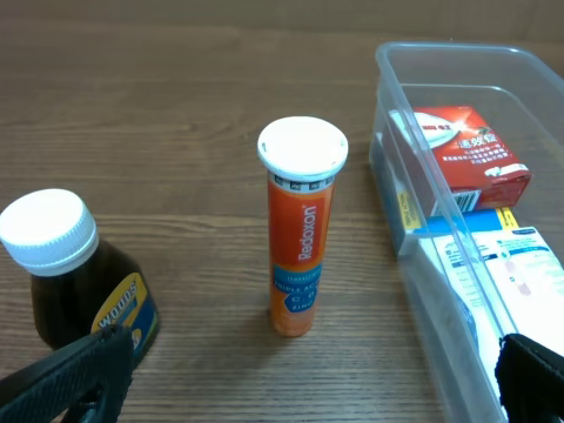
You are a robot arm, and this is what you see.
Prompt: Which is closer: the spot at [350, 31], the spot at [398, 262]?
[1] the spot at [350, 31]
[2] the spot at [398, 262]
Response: [2] the spot at [398, 262]

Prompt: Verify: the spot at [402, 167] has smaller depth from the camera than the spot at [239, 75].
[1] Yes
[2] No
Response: [1] Yes

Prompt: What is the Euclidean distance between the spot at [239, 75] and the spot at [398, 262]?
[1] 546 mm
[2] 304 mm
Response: [2] 304 mm

